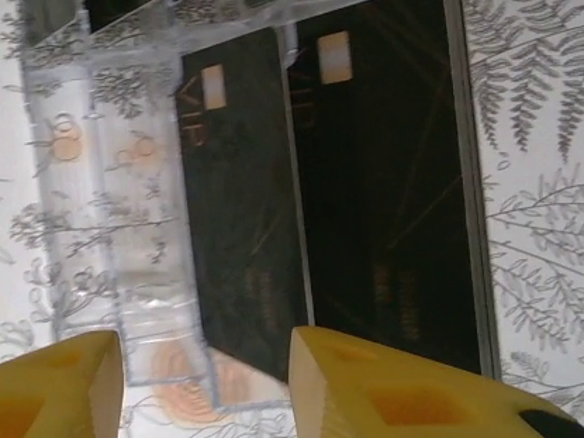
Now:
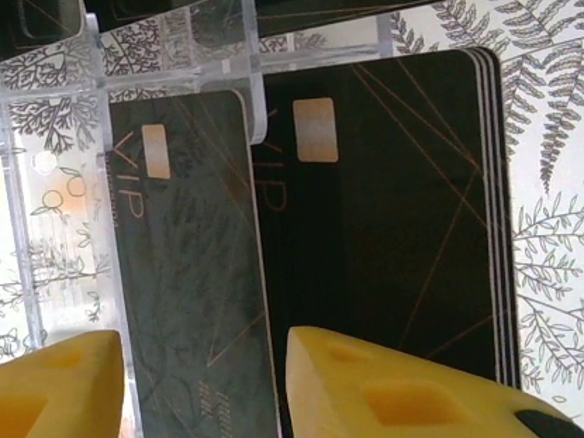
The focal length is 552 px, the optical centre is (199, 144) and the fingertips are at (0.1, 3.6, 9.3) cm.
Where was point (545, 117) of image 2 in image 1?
[561, 95]
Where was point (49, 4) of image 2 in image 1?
out of view
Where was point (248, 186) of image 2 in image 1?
[284, 110]
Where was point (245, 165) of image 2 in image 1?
[282, 93]
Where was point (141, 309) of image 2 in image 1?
[202, 227]
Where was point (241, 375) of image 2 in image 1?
[278, 263]
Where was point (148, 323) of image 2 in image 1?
[207, 238]
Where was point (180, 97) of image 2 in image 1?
[233, 40]
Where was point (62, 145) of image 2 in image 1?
[133, 112]
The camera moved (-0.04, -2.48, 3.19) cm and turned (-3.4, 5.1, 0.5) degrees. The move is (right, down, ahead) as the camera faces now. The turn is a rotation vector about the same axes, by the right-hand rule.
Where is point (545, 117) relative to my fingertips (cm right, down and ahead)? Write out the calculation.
In image 1: (561, 95)
Lens distortion: small
With the camera's turn undone = (561, 95) rotated by (3.4, -5.1, -0.5) degrees = (496, 62)
Parallax in y = 62 - 117 = -55 px
Pixels from centre = 62 - 144 = -82 px
Depth = (focal length * move down - pixels from centre * move ahead) / parallax = (552 * (-2.48) - (-82) * 3.19) / (-55) = (-1368.96 - (-261.58)) / (-55) = -1107.38 / (-55) = 20.1 cm
Right of the camera = (x - centre x) * depth / focal length = (545 - 199) * 20.1 / 552 = 12.6 cm
Down from the camera = (y - centre y) * depth / focal length = (117 - 144) * 20.1 / 552 = -1.0 cm
Offset = (right, down, depth) - fingertips = (12.6, -1.0, 20.1) - (0.1, 3.6, 9.3) = (12.5, -4.6, 10.8) cm
Between the fingers? no
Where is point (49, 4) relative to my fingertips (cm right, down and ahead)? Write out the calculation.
In image 1: out of view, so can't triangulate
Depth: about 12.1 cm
Right of the camera = (x - centre x) * depth / focal length = (49 - 199) * 12.1 / 552 = -3.3 cm
Down from the camera = (y - centre y) * depth / focal length = (4 - 144) * 12.1 / 552 = -3.1 cm
Offset = (right, down, depth) - fingertips = (-3.3, -3.1, 12.1) - (0.1, 3.6, 9.3) = (-3.4, -6.7, 2.8) cm
Between the fingers? no
